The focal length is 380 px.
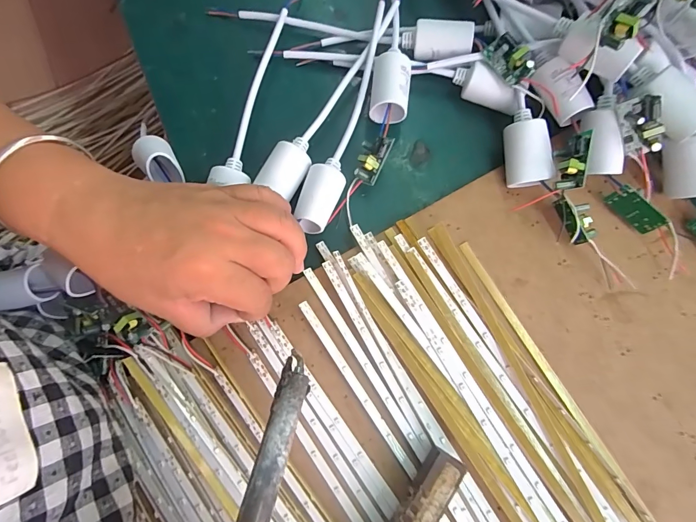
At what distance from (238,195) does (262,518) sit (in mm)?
163

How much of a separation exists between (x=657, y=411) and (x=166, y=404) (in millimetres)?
320

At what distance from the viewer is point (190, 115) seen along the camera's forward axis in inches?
11.38

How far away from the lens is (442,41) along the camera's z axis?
281mm

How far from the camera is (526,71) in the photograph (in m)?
0.26

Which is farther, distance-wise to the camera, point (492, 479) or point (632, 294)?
point (632, 294)

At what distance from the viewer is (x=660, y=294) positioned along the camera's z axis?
0.867 feet

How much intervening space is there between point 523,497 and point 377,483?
0.289ft

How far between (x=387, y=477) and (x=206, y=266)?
0.558 ft

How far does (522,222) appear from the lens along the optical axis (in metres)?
0.27

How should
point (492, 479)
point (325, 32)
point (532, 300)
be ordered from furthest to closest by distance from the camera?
point (325, 32) → point (532, 300) → point (492, 479)

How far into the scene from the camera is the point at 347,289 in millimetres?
250

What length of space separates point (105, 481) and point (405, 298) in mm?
193

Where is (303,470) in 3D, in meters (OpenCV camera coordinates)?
(-0.028, 0.132, 0.236)

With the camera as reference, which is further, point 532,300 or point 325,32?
point 325,32

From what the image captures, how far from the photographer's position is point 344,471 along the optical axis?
23.7 cm

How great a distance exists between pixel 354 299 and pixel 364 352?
0.116 ft

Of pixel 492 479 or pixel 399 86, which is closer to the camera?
pixel 492 479

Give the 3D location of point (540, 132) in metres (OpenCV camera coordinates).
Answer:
(0.131, -0.087, 0.257)

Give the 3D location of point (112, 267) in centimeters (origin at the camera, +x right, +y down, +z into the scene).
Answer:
(-12.0, 0.3, 19.1)

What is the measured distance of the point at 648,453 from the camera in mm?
241

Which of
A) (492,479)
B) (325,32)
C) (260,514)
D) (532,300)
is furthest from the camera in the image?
(325,32)

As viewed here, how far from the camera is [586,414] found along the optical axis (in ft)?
0.80
